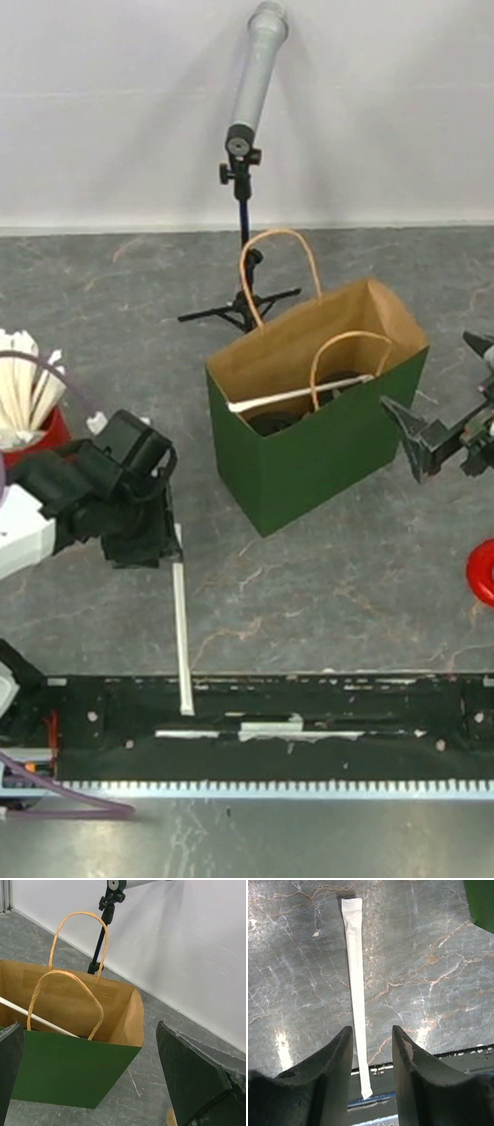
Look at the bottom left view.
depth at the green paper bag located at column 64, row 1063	333 mm
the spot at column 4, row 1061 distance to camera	109 mm
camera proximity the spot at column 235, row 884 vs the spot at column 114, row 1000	the spot at column 114, row 1000
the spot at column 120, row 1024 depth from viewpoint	410 mm
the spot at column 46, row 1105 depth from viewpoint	464 mm
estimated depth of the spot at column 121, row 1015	420 mm
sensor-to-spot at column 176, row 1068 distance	120 mm
